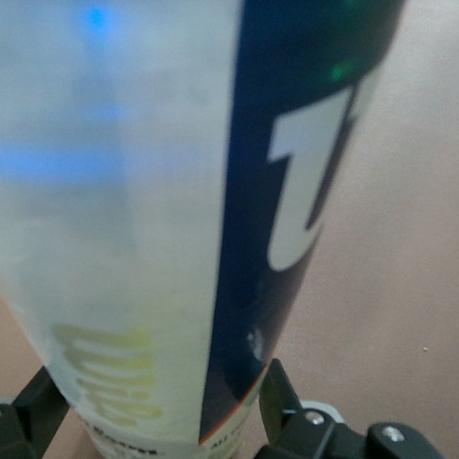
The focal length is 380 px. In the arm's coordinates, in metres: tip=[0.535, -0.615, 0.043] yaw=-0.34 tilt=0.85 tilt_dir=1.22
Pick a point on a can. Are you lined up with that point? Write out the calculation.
Can: at (158, 197)
Spot straight below the gripper: (169, 421)
Offset right in the picture ≈ 0.005 m (measured parallel to the ground, though from here the point appears left of the landing spot)
Offset up in the picture ≈ -0.022 m (measured parallel to the ground, though from here the point appears above the landing spot)
Picture right, in the arm's axes = (cos(yaw), sin(yaw)) = (cos(-0.34), sin(-0.34)) = (0.943, -0.333)
Picture up, in the arm's axes = (-sin(yaw), cos(yaw)) = (0.333, 0.943)
Move = offset right × picture right + offset up × picture up = 0.005 × (0.943, -0.333) + (-0.022) × (0.333, 0.943) = (-0.003, -0.022) m
Goal = tip + move = (0.535, -0.615) + (-0.003, -0.022) = (0.532, -0.637) m
Length of the move = √((-0.003)² + (-0.022)²) = 0.022 m
Lined up (within 0.02 m)? 0.022 ≥ 0.02, so no
